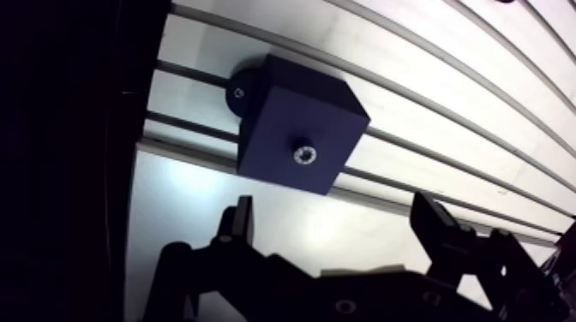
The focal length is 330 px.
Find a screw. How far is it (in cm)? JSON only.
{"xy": [238, 92], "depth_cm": 26.7}
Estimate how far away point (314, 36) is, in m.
0.251
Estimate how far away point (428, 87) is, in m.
0.285
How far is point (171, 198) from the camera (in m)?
0.326
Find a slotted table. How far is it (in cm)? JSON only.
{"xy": [445, 111], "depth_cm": 30.9}
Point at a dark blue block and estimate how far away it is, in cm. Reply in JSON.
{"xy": [296, 128], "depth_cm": 22.3}
